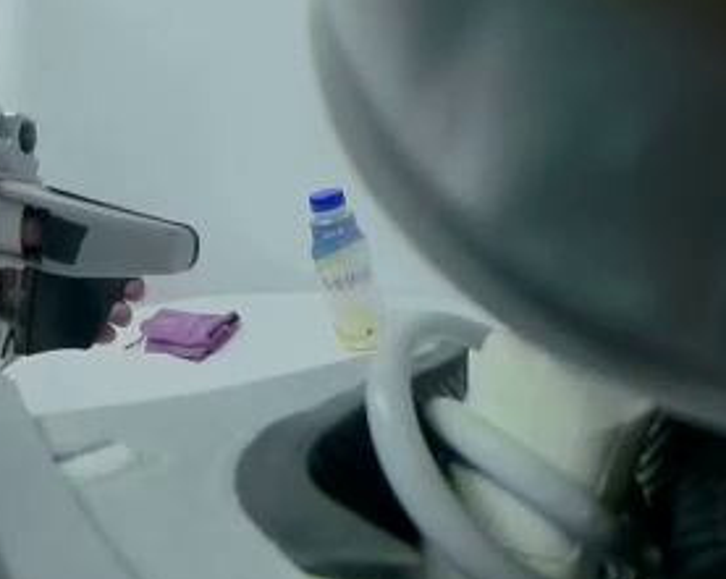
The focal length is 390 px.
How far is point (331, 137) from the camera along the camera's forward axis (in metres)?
0.582

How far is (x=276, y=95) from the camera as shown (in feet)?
1.993

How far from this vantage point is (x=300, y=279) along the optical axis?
29.68 inches

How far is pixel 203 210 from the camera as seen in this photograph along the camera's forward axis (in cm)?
82.6

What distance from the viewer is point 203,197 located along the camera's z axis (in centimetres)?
81.0

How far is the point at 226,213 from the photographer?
788 millimetres

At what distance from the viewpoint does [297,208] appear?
2.248 feet

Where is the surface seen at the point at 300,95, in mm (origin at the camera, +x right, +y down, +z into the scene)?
(-110, -277, 580)

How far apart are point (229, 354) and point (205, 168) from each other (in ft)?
1.166

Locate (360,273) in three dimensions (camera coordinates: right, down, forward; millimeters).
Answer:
(-3, -18, 499)

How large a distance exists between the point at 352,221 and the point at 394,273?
168mm

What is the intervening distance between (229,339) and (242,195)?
0.249 metres

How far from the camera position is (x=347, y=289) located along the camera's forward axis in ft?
1.651

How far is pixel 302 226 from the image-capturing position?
27.44 inches

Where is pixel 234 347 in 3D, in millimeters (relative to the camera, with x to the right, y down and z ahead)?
(-185, 85, 635)

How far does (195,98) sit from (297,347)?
0.481m
